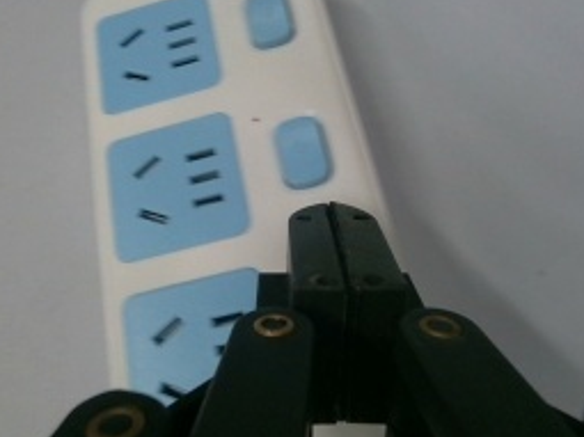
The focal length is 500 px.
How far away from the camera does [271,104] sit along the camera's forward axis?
12.6cm

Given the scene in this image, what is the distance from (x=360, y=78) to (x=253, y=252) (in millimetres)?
74

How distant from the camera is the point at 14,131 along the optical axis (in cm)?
17.2

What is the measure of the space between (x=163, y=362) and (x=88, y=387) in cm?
4.5

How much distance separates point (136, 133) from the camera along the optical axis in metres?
0.129

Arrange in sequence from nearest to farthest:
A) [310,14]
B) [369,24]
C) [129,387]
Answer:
[129,387] → [310,14] → [369,24]

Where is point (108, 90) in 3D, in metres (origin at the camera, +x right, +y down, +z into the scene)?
(-0.051, -0.035, 0.135)

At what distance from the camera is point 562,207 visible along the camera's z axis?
137 mm

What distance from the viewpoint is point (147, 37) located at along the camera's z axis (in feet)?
0.455

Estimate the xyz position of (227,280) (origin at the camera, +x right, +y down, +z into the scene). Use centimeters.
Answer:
(-1.5, 1.4, 11.4)

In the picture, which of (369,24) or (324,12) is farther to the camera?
(369,24)

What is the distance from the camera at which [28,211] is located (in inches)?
6.33

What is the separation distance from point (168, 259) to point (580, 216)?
0.357 ft

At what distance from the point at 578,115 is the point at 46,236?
16.5 cm

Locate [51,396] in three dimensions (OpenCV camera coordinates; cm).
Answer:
(-6.9, 5.1, 14.1)

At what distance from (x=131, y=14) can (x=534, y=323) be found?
0.140 meters

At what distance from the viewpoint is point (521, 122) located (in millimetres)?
146

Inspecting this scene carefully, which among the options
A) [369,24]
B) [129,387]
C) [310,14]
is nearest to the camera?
[129,387]

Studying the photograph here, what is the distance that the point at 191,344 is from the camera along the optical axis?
11.1 centimetres

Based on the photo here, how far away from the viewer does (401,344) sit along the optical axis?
0.221 feet

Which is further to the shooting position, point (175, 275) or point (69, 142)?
point (69, 142)

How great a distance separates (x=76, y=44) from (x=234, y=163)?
0.329ft
